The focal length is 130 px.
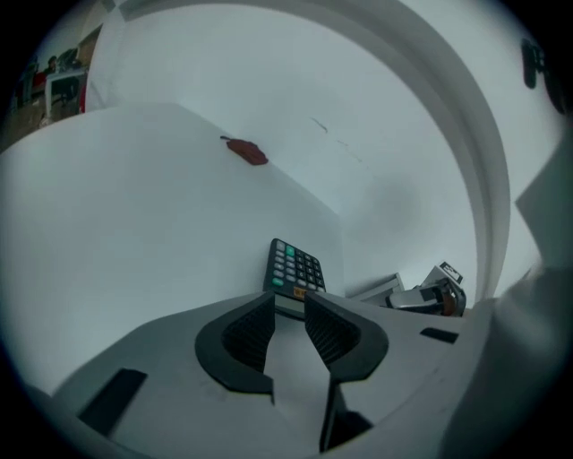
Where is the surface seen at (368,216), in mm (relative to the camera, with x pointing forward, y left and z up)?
(508, -333, 50)

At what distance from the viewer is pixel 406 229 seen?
1.582 feet

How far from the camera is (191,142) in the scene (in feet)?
0.945

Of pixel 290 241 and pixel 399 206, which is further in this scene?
pixel 399 206

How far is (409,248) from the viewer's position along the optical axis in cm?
53.0

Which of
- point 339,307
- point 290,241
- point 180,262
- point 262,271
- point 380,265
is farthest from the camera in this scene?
point 380,265

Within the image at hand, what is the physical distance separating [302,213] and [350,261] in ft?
1.550

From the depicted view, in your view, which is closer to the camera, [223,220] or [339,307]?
[339,307]

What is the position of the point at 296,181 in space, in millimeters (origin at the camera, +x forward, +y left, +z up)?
(508, -36, 184)

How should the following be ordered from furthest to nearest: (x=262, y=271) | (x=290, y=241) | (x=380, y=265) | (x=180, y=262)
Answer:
(x=380, y=265), (x=290, y=241), (x=262, y=271), (x=180, y=262)

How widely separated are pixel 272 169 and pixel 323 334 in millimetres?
479

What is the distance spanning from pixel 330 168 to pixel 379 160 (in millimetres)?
172

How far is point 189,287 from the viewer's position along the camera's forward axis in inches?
5.18

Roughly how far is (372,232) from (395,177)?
0.819 ft

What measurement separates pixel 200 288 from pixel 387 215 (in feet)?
2.063

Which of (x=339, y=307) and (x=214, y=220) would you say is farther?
(x=214, y=220)

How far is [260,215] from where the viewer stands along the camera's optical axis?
281 millimetres

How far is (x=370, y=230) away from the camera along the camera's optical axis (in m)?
0.543

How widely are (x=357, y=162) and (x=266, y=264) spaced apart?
442 millimetres

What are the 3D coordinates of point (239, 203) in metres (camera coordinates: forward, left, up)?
(0.265, 0.098, 0.053)

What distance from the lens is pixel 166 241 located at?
142mm

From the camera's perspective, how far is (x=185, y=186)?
20.8 centimetres

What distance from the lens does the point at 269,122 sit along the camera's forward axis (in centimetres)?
39.8
